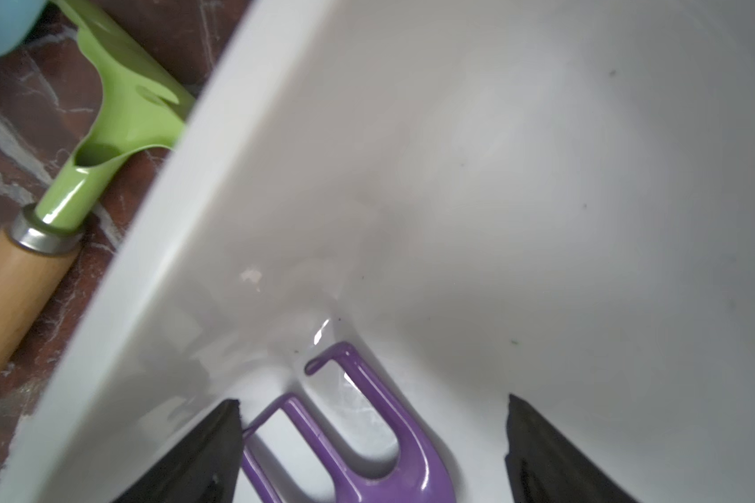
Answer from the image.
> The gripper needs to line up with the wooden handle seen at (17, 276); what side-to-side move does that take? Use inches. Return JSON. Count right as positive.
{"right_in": -5}
